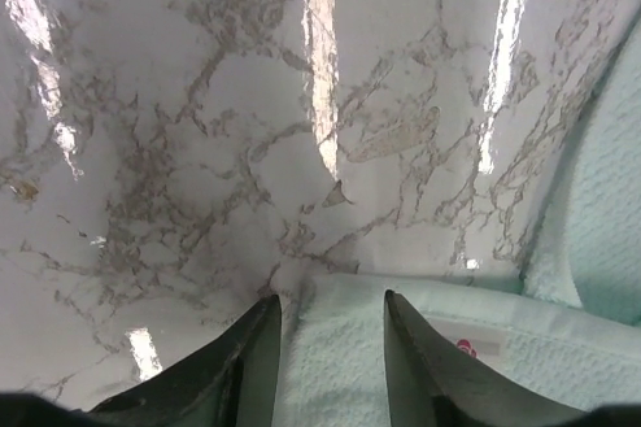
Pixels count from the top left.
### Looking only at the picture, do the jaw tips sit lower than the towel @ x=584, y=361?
No.

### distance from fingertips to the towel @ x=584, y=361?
Distance from the fingertips to the towel @ x=584, y=361: 9.5 centimeters.

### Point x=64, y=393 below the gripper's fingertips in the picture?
Yes.

